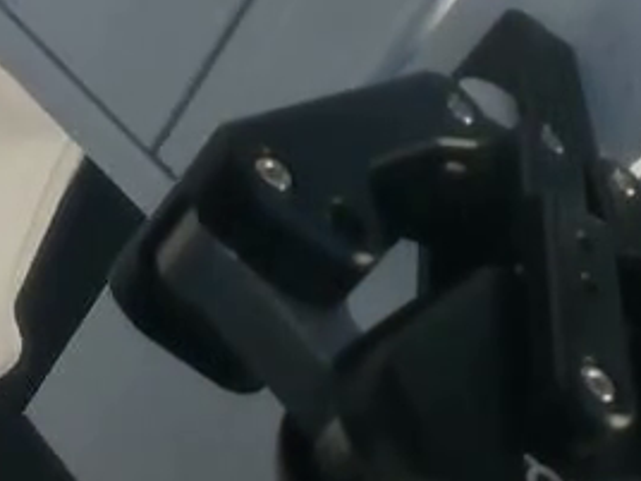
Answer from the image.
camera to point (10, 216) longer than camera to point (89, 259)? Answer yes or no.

no

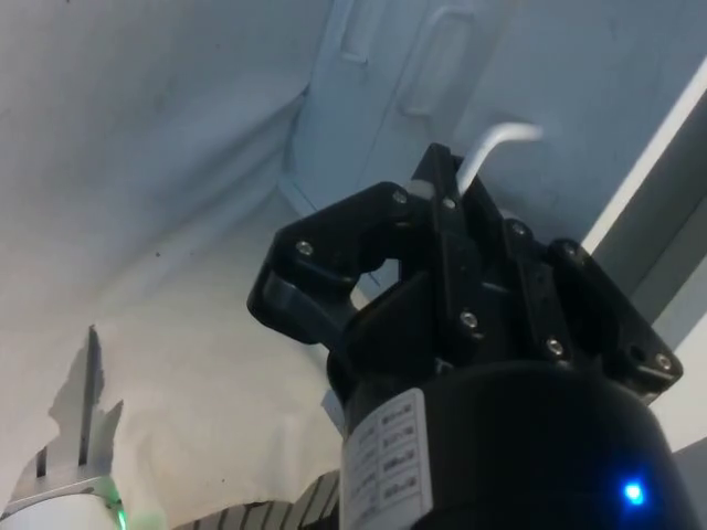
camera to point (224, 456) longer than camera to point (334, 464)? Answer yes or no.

no

